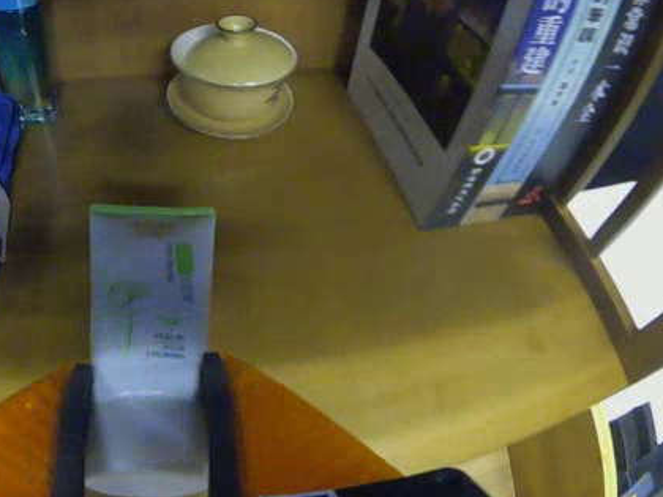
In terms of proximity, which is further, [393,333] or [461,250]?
[461,250]

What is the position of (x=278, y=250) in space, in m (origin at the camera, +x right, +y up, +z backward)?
(-0.033, -0.001, -0.323)

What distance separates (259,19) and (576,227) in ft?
1.05

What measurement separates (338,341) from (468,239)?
0.434 feet

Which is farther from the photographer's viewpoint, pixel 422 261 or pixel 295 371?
pixel 422 261

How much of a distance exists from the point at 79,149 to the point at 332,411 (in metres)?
0.27

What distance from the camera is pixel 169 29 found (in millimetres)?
368

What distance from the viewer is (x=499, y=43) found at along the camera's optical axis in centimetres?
24.3

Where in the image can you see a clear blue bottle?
(16,33)

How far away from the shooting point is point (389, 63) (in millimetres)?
364

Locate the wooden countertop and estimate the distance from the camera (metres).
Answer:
(385, 317), 0.309 metres

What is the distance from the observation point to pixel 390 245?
345mm

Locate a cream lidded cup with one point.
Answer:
[232,67]

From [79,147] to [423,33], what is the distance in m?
0.26

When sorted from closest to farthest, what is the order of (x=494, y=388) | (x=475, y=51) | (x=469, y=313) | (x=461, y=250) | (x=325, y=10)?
(x=475, y=51), (x=494, y=388), (x=469, y=313), (x=461, y=250), (x=325, y=10)

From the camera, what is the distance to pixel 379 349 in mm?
295

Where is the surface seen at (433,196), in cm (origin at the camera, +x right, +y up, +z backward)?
(6.8, 3.6, -33.8)

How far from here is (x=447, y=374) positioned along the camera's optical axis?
29.5 centimetres

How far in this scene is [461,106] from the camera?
0.949ft

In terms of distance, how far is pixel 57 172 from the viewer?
31.8 cm
